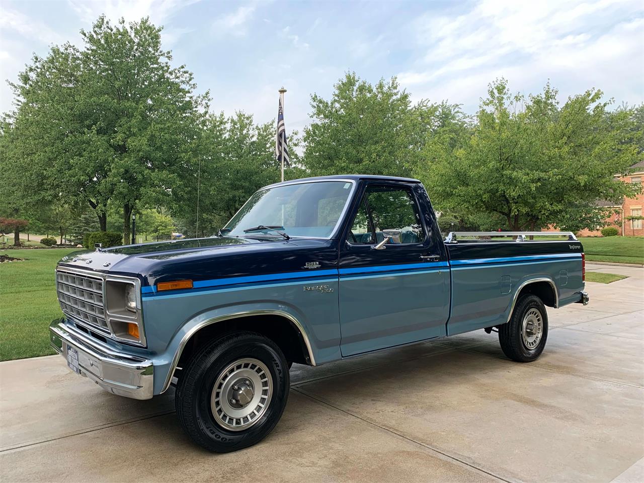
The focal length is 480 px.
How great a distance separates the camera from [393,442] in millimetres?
3723

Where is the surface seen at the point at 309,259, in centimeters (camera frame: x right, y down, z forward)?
(-11, 15, 393)

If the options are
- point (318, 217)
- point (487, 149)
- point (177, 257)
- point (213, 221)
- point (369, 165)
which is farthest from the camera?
point (213, 221)

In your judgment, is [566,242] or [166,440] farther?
[566,242]

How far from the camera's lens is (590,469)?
3350 millimetres

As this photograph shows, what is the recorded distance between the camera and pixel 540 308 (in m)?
6.21

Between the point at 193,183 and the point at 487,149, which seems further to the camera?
the point at 193,183

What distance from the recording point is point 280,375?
150 inches

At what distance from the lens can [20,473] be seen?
3232 millimetres

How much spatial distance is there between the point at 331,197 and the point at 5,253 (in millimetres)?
26888

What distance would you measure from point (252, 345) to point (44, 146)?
82.6ft

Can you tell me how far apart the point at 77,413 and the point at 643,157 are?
2178 cm

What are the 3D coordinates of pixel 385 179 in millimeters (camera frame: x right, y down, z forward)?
(640, -625, 4797)

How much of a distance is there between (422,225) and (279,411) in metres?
2.39

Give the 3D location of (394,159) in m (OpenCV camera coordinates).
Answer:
(3.84, -4.31, 25.17)

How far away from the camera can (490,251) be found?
17.9 feet

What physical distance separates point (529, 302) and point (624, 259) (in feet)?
81.8

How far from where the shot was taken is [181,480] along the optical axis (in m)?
3.15

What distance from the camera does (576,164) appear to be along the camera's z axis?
17.8 m

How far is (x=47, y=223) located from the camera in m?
47.3

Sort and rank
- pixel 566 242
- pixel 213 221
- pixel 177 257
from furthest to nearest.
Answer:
pixel 213 221
pixel 566 242
pixel 177 257

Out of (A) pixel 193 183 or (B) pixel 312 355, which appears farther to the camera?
(A) pixel 193 183

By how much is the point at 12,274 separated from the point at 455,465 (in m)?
16.1
